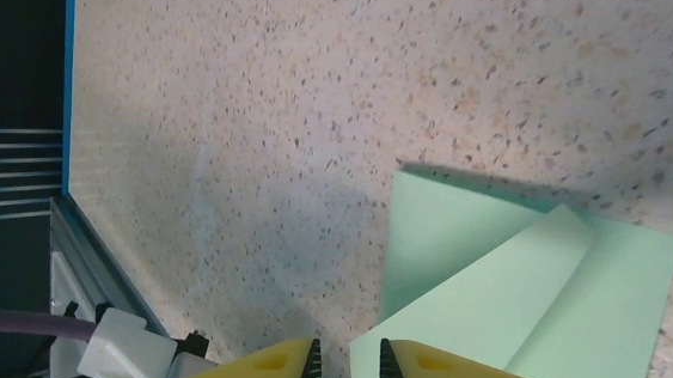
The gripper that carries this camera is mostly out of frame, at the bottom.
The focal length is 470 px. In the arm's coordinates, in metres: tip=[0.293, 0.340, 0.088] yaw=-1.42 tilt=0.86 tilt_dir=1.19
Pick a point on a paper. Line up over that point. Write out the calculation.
Paper: at (520, 291)
Going straight down, the gripper lands at: (515, 289)
Offset right in the image ≈ 0.002 m
Offset up in the image ≈ 0.000 m
Image right, in the arm's axes = (cos(yaw), sin(yaw)) = (cos(-1.42), sin(-1.42)) = (0.150, -0.989)
Image up, in the arm's axes = (-sin(yaw), cos(yaw)) = (0.989, 0.150)
Move = offset right × image right + offset up × image up = 0.002 × (0.150, -0.989) + 0.000 × (0.989, 0.150) = (0.000, -0.002) m
Target = tip + move = (0.293, 0.340) + (0.000, -0.002) = (0.293, 0.338) m
Length of the move = √(0.000² + (-0.002)²) = 0.002 m
Lined up before the move (within 0.02 m)? 0.002 < 0.02, so yes
